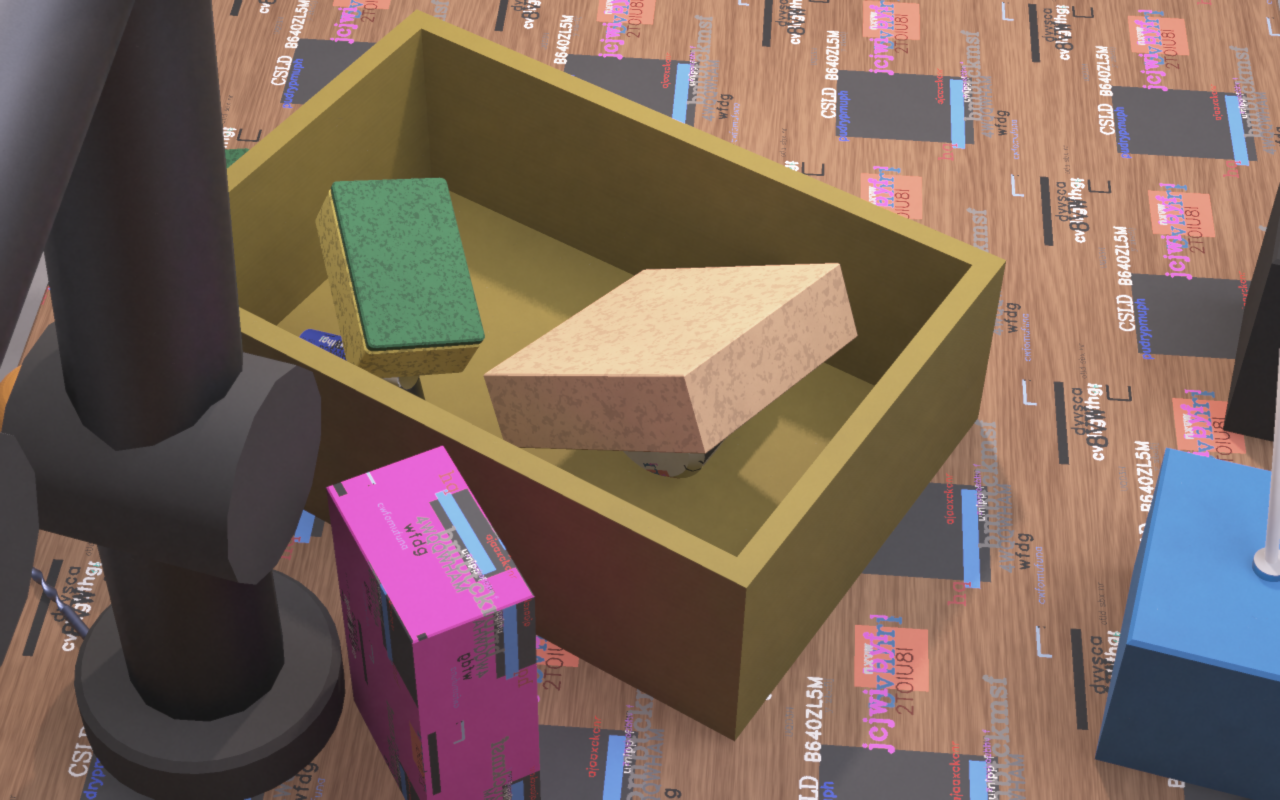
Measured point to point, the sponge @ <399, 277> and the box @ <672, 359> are 17.8 cm apart.
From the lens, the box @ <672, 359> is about 108.9 cm away.
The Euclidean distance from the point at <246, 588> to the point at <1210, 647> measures 43.9 cm.
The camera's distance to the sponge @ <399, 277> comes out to 118.9 cm.
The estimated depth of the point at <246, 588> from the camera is 103.7 cm.
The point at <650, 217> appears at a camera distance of 130.4 cm.
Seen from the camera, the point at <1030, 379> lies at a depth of 129.5 cm.
